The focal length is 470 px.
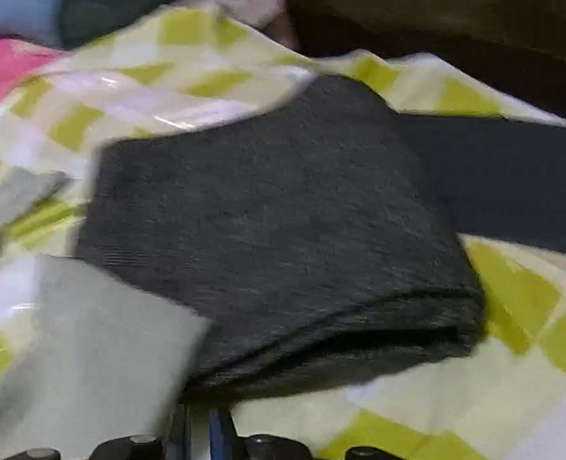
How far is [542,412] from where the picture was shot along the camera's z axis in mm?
171

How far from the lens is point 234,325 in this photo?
0.212m

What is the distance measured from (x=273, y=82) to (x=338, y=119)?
0.503 feet

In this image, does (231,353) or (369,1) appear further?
(369,1)

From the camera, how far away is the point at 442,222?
22.3cm

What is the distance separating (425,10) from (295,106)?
265mm

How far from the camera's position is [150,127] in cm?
42.4

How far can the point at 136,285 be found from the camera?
0.240 m

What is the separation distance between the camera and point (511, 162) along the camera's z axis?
1.033ft

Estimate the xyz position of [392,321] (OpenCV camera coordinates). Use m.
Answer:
(0.046, 0.036, 0.187)

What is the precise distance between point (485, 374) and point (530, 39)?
0.369 m

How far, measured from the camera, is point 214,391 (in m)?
0.215

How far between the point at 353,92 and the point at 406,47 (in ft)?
0.812

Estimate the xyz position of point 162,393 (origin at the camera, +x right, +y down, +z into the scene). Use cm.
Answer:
(-4.9, 6.8, 18.3)

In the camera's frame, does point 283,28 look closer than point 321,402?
No

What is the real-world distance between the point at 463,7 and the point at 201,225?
1.250ft

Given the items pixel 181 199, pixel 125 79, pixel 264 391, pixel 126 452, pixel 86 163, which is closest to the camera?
pixel 126 452

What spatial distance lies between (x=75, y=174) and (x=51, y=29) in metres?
0.244

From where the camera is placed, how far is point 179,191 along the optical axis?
29.1cm

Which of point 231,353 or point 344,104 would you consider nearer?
point 231,353

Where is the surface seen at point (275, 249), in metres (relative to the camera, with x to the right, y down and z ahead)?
(-0.004, 0.010, 0.243)

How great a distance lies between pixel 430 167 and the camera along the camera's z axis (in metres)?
0.327

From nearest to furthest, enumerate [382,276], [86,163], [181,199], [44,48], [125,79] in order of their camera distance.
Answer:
1. [382,276]
2. [181,199]
3. [86,163]
4. [125,79]
5. [44,48]
